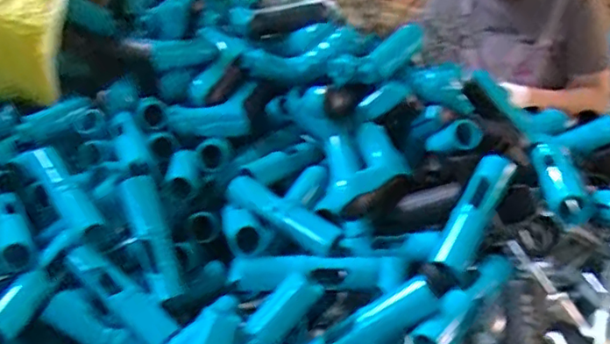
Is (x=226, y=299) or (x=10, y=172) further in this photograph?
(x=10, y=172)

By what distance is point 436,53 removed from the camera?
2.539 ft

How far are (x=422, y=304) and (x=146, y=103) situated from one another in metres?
0.359

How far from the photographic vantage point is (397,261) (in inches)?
20.17

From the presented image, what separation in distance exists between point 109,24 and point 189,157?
254 mm

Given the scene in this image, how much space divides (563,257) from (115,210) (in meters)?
0.429

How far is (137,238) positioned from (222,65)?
245mm

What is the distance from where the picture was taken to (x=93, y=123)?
25.51 inches

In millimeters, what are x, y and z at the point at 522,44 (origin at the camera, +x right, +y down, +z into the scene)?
(483, -283, 1294)

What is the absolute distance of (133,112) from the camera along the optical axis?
0.644 metres

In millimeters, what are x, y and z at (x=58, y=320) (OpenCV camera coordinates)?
(-207, 125, 490)

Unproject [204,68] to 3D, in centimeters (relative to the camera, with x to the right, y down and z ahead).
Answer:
(-11.7, -12.1, 68.0)

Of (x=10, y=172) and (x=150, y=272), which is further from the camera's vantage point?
(x=10, y=172)

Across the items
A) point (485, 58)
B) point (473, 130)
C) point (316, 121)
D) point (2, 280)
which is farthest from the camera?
point (485, 58)

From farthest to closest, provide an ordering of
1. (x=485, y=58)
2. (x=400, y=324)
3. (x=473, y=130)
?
(x=485, y=58) → (x=473, y=130) → (x=400, y=324)

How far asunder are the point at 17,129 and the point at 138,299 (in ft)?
0.853

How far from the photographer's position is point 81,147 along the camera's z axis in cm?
63.0

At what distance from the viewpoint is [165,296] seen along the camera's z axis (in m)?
0.525

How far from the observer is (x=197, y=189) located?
1.921 feet

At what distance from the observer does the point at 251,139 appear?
661mm

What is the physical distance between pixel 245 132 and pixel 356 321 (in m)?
0.266

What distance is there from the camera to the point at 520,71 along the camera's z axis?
1.308 meters

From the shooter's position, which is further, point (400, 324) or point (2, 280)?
point (2, 280)
